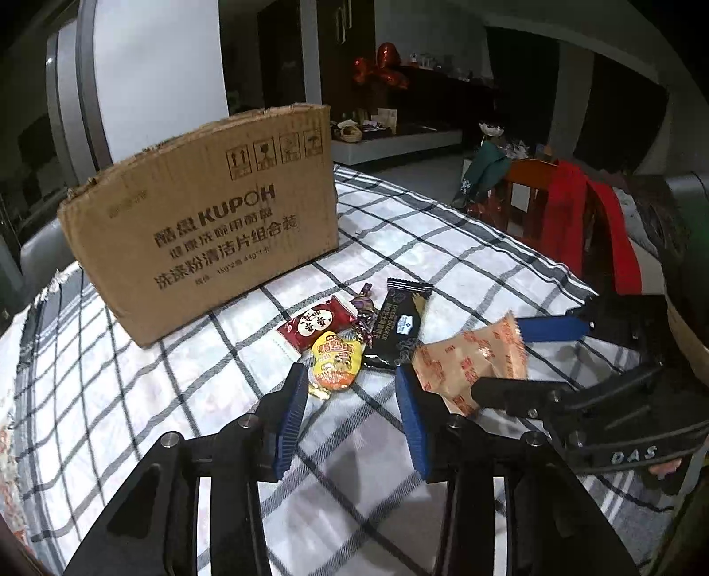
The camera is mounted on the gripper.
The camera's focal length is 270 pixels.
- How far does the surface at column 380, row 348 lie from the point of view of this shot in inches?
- 7.6 inches
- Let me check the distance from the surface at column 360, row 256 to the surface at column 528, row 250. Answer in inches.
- 8.5 inches
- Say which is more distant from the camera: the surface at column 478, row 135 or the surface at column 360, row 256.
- The surface at column 478, row 135
